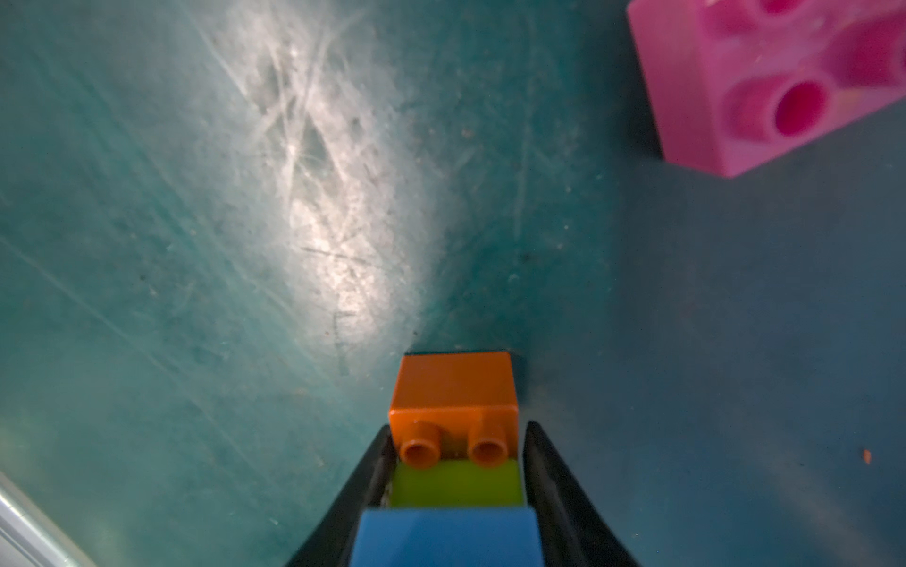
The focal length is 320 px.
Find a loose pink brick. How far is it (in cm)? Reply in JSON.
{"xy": [765, 88], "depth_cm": 4.9}
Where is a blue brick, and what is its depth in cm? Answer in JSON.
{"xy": [447, 537], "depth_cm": 5.8}
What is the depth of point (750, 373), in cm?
9.3
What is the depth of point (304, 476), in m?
0.116
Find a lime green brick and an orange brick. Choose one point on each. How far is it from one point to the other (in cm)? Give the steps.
Lime green brick: pixel (456, 487), depth ≈ 7.5 cm
Orange brick: pixel (454, 388), depth ≈ 8.1 cm
Gap across the image ≈ 2.0 cm
Depth gap = 8.1 - 7.5 = 0.6 cm
Total distance = sqrt(gap across the image^2 + depth gap^2) = sqrt(2.0^2 + 0.6^2) = 2.1 cm
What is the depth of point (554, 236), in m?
0.079
